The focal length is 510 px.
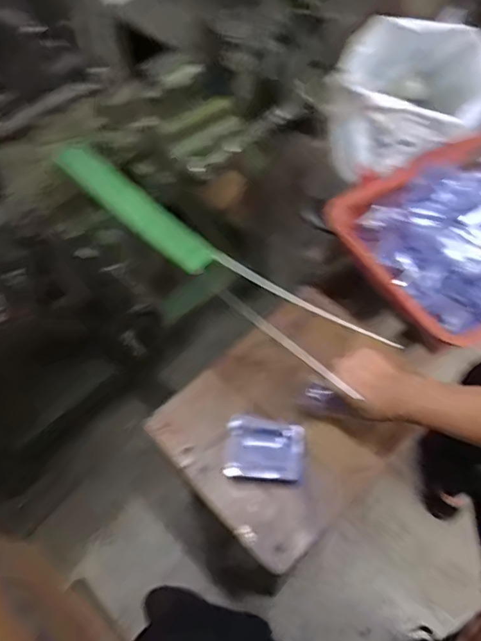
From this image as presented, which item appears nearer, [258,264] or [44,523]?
[44,523]

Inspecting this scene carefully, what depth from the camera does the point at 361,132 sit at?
1.002 metres

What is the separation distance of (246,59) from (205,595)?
3.046 ft

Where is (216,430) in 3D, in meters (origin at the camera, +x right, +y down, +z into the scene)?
(-0.031, 0.141, 0.667)

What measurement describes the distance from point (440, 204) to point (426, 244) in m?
0.099

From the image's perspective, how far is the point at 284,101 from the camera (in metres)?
0.811

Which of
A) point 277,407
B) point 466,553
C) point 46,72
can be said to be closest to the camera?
point 46,72

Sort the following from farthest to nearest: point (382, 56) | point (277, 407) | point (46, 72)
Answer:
1. point (382, 56)
2. point (277, 407)
3. point (46, 72)

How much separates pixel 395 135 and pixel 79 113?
66.1cm

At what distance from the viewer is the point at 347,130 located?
1.006 metres

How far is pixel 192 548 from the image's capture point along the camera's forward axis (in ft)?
3.366

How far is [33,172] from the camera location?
1.942ft

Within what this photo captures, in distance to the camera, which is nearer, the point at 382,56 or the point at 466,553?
the point at 466,553

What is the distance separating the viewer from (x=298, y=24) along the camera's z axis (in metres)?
0.808

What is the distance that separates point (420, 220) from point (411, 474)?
519 millimetres

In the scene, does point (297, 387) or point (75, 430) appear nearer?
point (297, 387)

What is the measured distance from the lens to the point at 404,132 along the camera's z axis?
3.203 ft

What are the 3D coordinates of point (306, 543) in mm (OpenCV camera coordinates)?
(77, 261, 614)

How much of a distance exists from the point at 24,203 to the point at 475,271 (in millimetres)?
781

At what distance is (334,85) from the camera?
96.7 cm

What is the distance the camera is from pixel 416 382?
536 mm

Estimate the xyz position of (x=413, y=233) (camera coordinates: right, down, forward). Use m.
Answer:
(0.340, -0.171, 0.982)

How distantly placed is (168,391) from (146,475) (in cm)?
17.8
